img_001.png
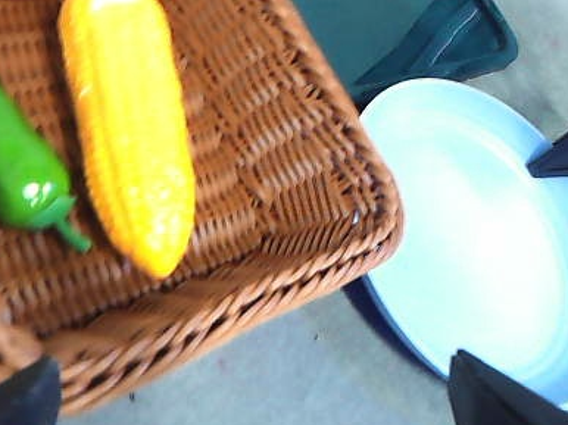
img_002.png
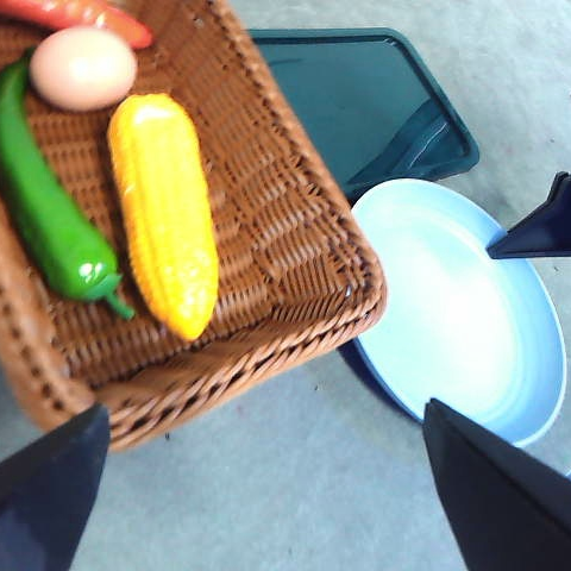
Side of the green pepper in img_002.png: left.
